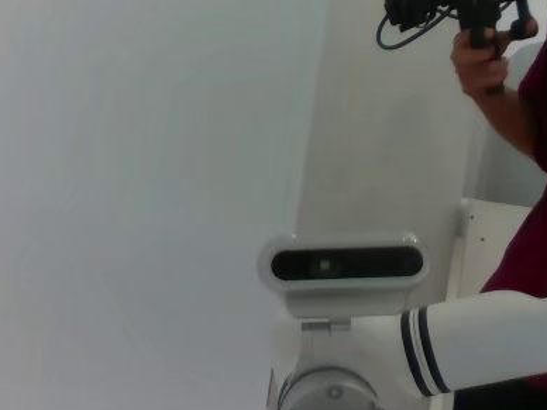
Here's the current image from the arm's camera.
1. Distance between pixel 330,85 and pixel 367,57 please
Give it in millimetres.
I'd say 103 mm.
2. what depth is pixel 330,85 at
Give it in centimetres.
Pixel 330,85 sits about 188 cm away.
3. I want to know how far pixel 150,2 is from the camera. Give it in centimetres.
86 cm or so.
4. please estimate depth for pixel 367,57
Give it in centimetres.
Its depth is about 188 cm.
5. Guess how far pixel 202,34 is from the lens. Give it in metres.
Close to 0.86 m.
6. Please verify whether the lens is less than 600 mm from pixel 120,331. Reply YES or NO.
NO
